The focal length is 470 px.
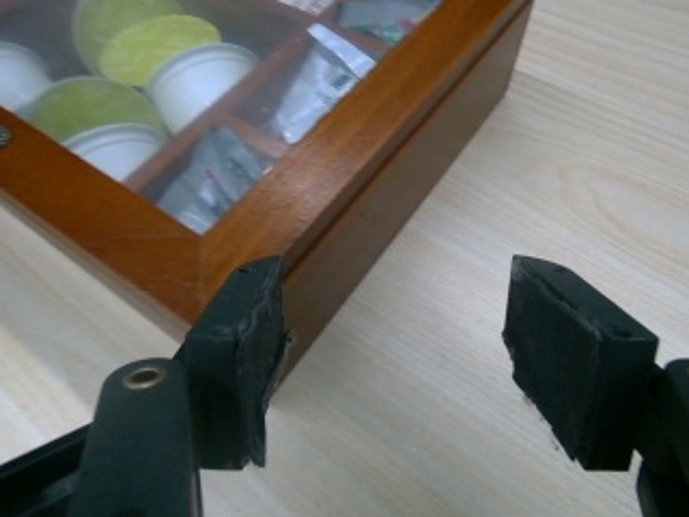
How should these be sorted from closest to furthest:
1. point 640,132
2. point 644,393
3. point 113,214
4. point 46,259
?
point 644,393
point 113,214
point 46,259
point 640,132

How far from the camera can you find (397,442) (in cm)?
15.7

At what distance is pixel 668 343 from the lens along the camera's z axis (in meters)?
0.170

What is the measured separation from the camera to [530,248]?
0.633 feet

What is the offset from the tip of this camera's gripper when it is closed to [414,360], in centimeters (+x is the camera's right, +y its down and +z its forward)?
(1.5, 2.9, 5.9)

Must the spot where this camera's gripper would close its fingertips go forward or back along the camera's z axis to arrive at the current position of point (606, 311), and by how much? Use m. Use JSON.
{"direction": "back", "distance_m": 0.040}

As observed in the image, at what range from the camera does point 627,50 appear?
0.254 meters

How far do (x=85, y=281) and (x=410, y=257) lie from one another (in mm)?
135

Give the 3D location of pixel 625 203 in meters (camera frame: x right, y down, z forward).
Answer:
(0.124, -0.024, 0.202)

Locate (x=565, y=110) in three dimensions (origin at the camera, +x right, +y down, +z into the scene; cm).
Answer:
(11.1, -7.4, 23.3)

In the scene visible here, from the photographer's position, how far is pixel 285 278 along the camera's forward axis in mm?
131

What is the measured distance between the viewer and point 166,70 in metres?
0.187

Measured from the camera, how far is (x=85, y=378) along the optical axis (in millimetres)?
173

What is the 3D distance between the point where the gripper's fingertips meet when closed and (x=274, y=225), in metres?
0.038

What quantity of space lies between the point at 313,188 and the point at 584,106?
0.570 ft

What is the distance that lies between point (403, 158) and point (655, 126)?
152 mm

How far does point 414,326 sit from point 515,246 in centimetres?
5.7

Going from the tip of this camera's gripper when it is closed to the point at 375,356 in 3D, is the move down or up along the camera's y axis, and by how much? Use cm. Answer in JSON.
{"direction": "down", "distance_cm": 2.8}

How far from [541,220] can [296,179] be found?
0.118 metres

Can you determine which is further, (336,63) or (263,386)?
(336,63)

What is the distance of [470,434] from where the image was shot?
0.157 metres

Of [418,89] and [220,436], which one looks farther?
[418,89]

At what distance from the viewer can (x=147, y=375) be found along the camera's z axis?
68 millimetres

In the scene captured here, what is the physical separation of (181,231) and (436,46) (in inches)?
4.28

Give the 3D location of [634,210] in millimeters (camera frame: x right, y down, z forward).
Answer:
(127, -21, 201)

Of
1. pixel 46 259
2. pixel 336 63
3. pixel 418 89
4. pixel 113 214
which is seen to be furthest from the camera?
pixel 46 259

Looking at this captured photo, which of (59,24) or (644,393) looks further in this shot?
(59,24)
